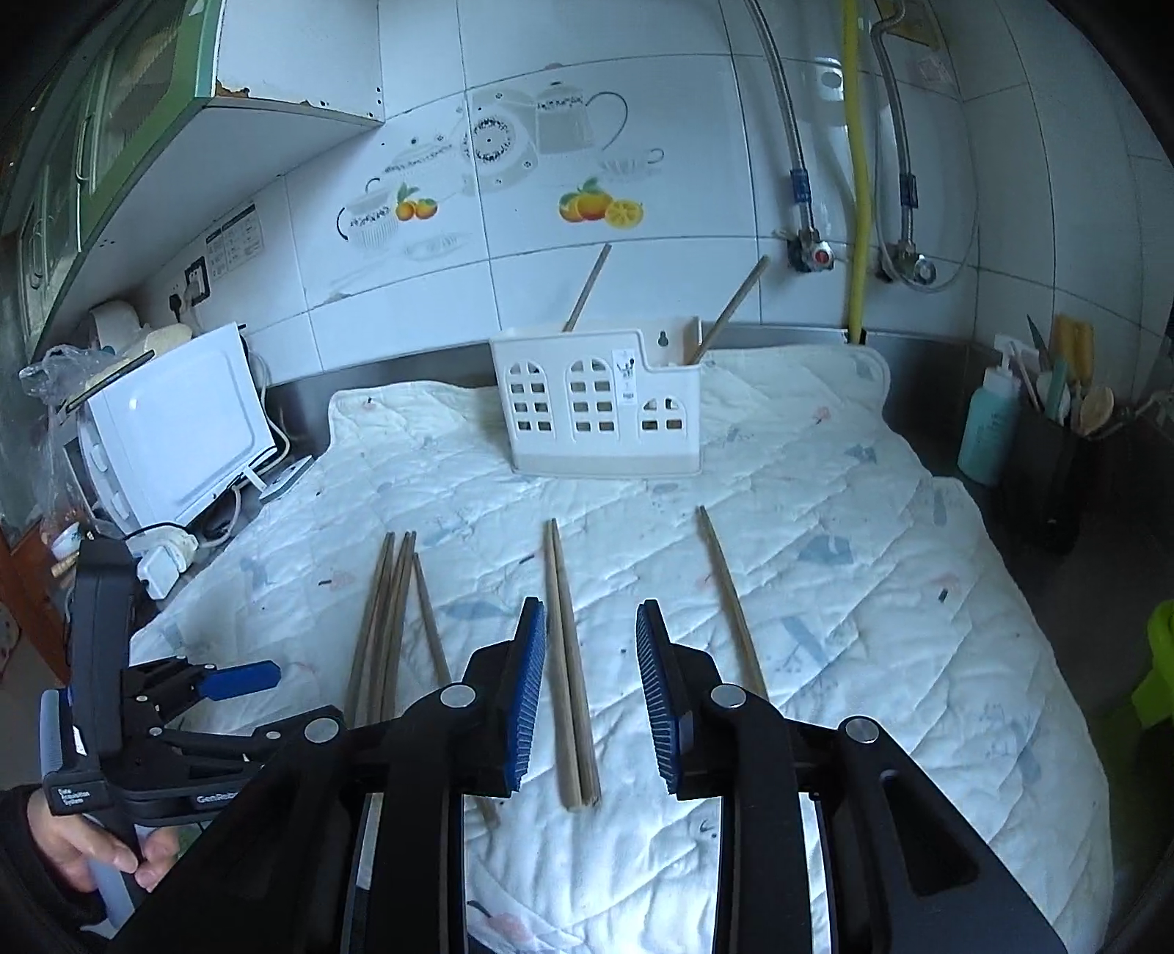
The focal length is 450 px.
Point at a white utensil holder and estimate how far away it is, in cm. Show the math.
Location: (593, 402)
Edge pixels: (502, 400), (699, 396)
Apparent span = √((699 − 502)² + (400 − 396)²) = 197 px
Actual span ≈ 18.5 cm
Distance = focal length × actual span ÷ apparent span = 450 × 18.5 ÷ 197 = 42.3 cm
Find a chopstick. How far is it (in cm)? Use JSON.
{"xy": [743, 643], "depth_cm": 24.2}
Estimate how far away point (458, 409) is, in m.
0.578
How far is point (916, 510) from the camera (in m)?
0.311
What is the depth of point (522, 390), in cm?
41.4
